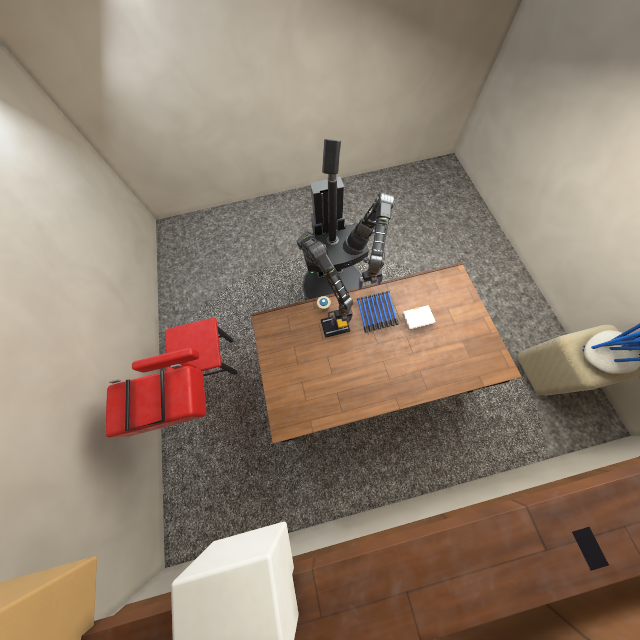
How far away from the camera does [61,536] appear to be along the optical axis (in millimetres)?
1360

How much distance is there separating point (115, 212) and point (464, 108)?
3715mm

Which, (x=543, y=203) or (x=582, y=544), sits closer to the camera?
(x=582, y=544)

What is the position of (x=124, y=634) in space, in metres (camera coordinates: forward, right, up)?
(0.614, -0.450, -0.724)

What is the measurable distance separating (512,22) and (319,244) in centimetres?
283.2

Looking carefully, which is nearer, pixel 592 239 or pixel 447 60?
pixel 592 239

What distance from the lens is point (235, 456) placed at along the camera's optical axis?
7.363 feet

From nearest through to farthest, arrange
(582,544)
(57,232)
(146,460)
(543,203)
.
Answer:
(582,544) → (57,232) → (146,460) → (543,203)

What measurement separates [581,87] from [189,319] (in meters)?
3.711

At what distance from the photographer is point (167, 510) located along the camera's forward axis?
83.71 inches

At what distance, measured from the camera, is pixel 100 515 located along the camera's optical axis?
62.79 inches

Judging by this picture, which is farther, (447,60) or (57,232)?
(447,60)

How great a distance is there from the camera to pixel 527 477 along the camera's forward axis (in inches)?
73.79

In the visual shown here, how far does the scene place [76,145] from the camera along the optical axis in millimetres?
2174

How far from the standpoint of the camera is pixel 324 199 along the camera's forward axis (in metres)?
1.689

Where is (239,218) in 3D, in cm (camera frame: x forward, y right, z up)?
(316.8, -95.6, 120.6)

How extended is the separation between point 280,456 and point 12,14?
3439 mm

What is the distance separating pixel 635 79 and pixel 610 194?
655 millimetres

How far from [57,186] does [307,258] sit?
1833 mm

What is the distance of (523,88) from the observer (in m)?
2.331

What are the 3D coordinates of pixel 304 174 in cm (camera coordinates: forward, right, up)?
(314.8, -18.3, 171.8)

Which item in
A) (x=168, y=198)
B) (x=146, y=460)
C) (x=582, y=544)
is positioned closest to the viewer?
(x=582, y=544)

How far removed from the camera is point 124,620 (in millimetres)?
633
